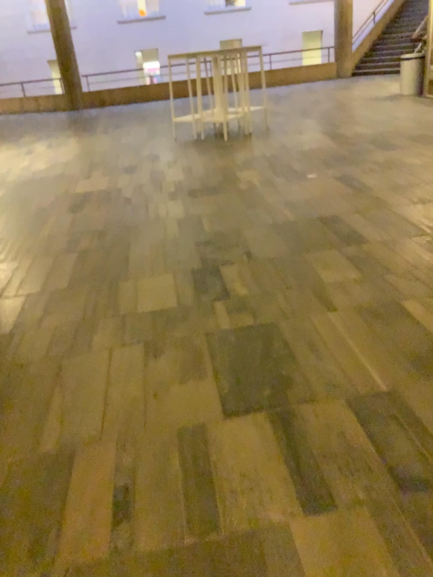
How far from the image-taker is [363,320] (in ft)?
7.32

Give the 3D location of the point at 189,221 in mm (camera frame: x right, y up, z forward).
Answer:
(-205, 484, 3816)

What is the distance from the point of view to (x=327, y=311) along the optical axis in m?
2.34

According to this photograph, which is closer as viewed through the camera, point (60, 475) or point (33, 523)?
point (33, 523)

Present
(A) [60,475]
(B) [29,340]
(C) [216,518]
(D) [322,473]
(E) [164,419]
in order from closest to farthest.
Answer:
(C) [216,518] → (D) [322,473] → (A) [60,475] → (E) [164,419] → (B) [29,340]

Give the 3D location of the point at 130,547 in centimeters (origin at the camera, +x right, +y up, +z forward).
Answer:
(-23, -72, 131)

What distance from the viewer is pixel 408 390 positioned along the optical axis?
1.77 metres

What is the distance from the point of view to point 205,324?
7.73 feet

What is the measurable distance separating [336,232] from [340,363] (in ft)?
4.99

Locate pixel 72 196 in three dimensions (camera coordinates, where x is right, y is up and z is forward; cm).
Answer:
(-143, 86, 484)

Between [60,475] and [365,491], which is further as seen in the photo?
[60,475]

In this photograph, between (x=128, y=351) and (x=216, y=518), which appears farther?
(x=128, y=351)

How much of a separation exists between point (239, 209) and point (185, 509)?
2869mm

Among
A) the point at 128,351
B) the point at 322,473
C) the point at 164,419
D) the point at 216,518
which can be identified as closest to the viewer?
the point at 216,518

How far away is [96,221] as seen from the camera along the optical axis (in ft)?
13.2

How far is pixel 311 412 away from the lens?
5.61 ft

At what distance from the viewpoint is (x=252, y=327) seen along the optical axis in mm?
2285

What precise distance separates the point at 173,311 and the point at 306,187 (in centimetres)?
234

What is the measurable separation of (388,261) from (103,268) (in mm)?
1731

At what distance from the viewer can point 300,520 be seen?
133 centimetres

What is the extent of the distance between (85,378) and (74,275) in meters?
1.15

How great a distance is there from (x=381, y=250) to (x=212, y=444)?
1.80 meters

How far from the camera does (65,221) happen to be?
409cm
